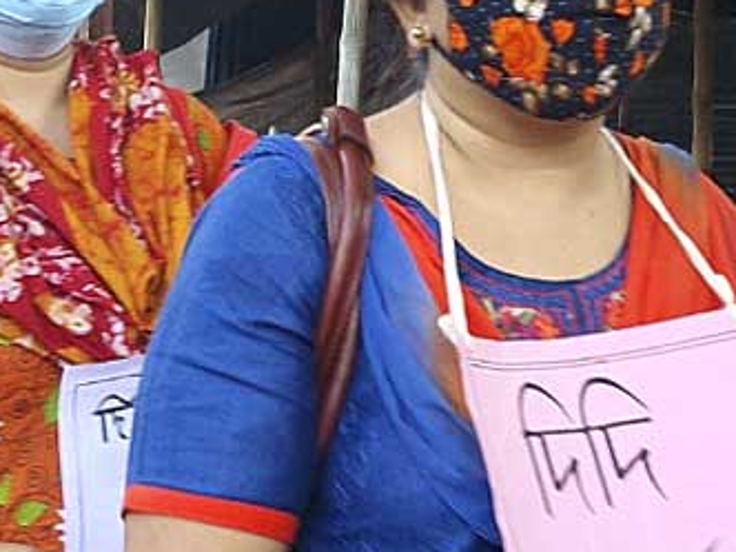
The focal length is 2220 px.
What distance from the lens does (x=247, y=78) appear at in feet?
39.3

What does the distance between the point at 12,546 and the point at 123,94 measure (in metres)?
0.63

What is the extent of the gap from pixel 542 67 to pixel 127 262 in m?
0.87

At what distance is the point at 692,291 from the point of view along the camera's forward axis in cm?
182

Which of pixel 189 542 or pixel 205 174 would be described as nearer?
pixel 189 542

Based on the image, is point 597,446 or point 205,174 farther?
point 205,174

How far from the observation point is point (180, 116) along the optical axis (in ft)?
9.06

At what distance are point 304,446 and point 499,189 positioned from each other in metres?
0.29

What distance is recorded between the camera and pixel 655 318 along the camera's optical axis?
1793 millimetres

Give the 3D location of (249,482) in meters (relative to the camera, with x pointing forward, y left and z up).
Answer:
(1.66, 0.09, -0.15)

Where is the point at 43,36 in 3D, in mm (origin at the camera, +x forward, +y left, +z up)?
(2715, 395, 291)

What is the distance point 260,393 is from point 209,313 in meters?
0.08

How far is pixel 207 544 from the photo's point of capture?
167cm

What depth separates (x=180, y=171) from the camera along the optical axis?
2.67 meters

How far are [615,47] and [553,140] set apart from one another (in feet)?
0.32

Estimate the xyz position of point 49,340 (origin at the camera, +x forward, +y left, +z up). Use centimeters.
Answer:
(249, 36, -7)

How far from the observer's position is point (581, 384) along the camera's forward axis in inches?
66.1

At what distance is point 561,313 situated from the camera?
1.76 metres

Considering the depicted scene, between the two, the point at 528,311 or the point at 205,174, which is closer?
the point at 528,311

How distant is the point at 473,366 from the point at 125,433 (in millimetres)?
893

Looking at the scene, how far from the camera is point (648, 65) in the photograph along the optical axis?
6.14 ft
